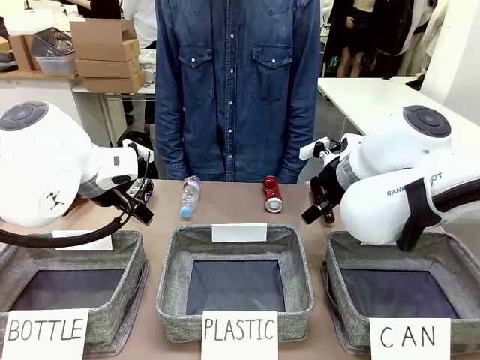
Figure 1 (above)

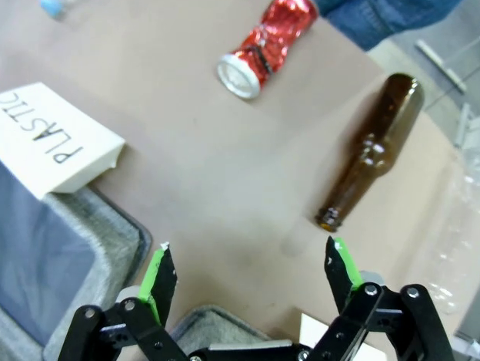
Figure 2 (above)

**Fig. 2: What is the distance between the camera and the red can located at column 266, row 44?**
The red can located at column 266, row 44 sits about 0.245 metres away.

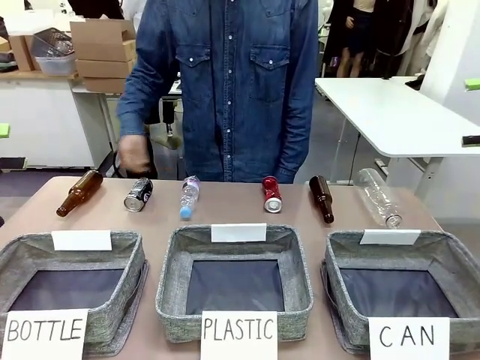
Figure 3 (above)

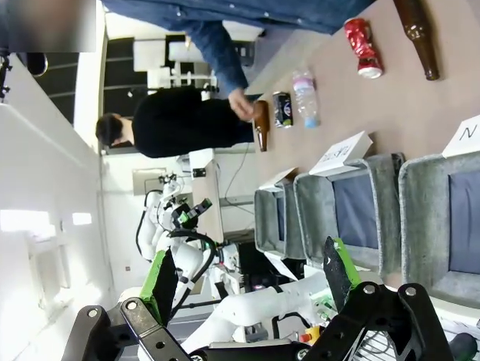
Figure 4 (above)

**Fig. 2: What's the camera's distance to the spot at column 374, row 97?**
0.301 metres or so.

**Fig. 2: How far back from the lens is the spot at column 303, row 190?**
Depth: 0.277 metres.

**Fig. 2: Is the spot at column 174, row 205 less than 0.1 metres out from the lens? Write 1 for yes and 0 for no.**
0

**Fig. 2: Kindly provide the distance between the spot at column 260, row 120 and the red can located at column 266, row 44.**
Best guess: 0.076 metres.

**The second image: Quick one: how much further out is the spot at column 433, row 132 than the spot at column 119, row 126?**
The gap is 0.051 metres.

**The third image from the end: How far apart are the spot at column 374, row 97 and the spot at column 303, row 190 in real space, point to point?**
About 0.149 metres, straight-line.

